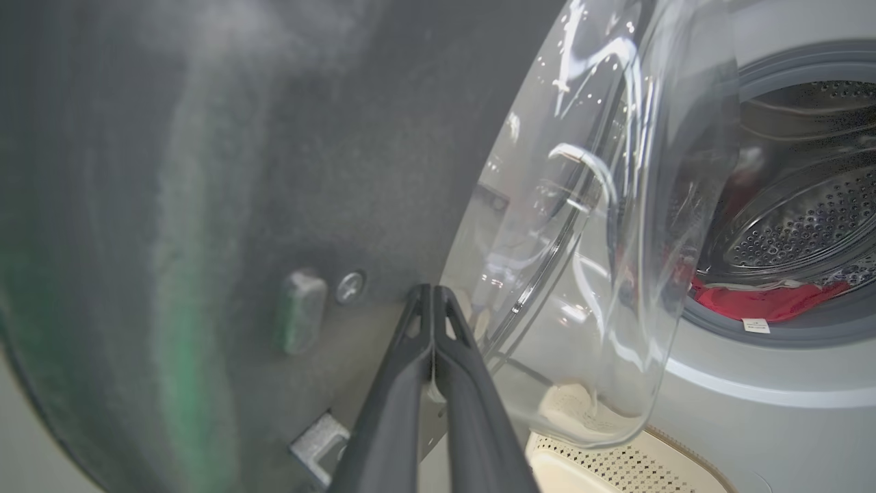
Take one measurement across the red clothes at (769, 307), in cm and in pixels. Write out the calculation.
Physical size ~ 4.3 cm
Opposite edges: (769, 322), (770, 288)
Apparent size = sqrt((770 - 769)**2 + (322 - 288)**2) = 34 px
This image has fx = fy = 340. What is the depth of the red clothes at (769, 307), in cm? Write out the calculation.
Distance = focal length * physical size / apparent size = 340 * 4.3 / 34 = 43.0 cm
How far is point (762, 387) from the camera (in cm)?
41.6
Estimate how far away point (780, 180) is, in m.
0.367
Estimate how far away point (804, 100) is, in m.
0.311
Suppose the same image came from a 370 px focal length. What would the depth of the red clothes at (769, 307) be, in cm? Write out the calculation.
Distance = focal length * physical size / apparent size = 370 * 4.3 / 34 = 46.8 cm
